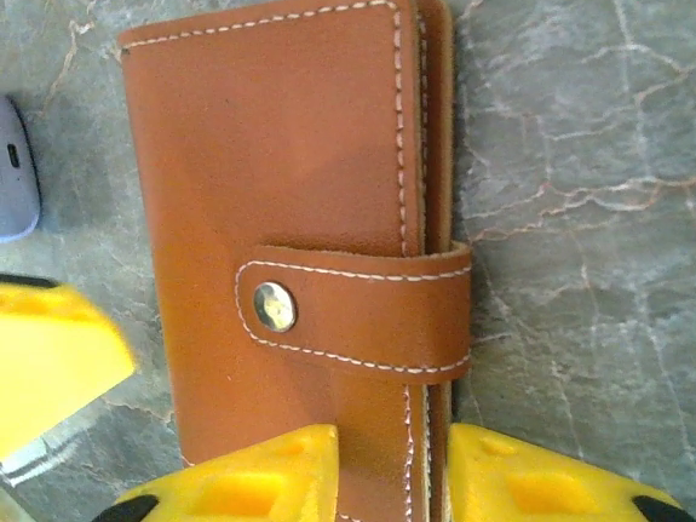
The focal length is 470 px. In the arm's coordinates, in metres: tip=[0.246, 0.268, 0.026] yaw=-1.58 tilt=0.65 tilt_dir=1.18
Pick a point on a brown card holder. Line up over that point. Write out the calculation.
Brown card holder: at (292, 120)
Where the gripper would land: (394, 446)
Offset right in the image ≈ -0.016 m
Offset up in the image ≈ 0.062 m
Image right, in the arm's axes = (cos(yaw), sin(yaw)) = (cos(-1.58), sin(-1.58)) = (-0.009, -1.000)
Image up, in the arm's axes = (-sin(yaw), cos(yaw)) = (1.000, -0.009)
Move = offset right × image right + offset up × image up = -0.016 × (-0.009, -1.000) + 0.062 × (1.000, -0.009) = (0.062, 0.015) m
Goal = tip + move = (0.246, 0.268) + (0.062, 0.015) = (0.308, 0.283) m
Length of the move = √(0.062² + 0.015²) = 0.064 m
Already lined up (within 0.02 m)? 0.064 ≥ 0.02, so no
